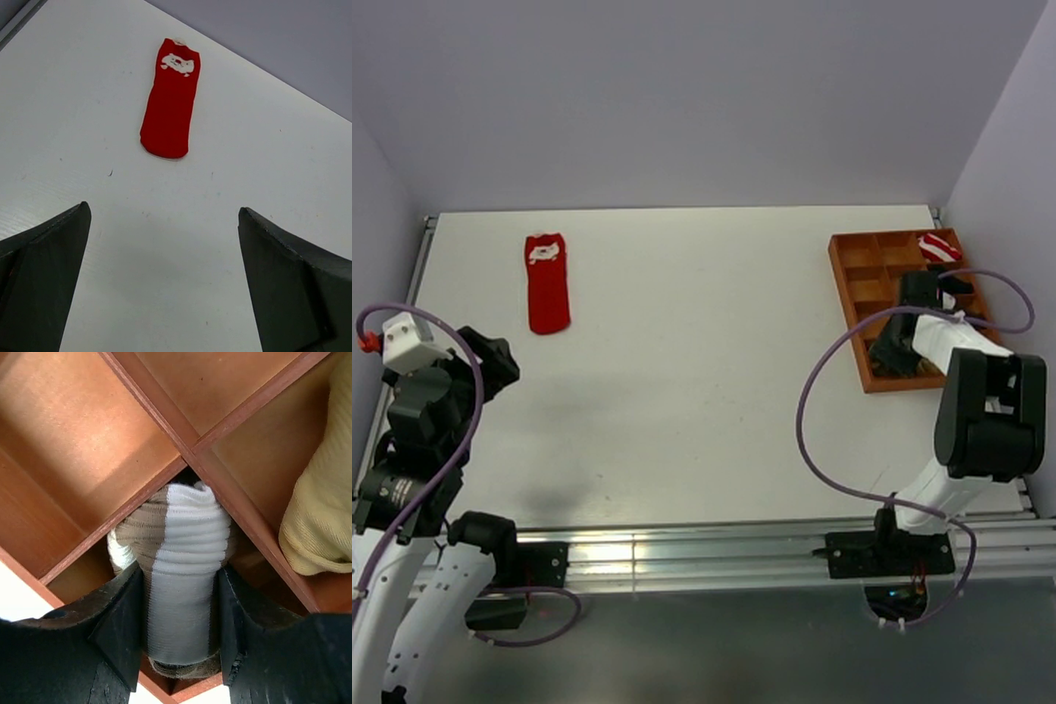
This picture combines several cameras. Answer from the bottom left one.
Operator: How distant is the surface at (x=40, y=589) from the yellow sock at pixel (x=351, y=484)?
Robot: Approximately 13.1 cm.
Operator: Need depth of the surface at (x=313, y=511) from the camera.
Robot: Roughly 10.9 cm from the viewpoint.
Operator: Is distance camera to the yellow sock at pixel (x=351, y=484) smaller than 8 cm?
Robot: no
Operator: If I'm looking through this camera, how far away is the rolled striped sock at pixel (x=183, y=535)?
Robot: Estimated at 10.9 cm.
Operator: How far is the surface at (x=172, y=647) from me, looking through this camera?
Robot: Estimated at 12.0 cm.
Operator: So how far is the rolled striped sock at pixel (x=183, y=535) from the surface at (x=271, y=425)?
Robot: ~6.6 cm
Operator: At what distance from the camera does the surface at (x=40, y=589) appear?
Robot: About 12.8 cm from the camera.
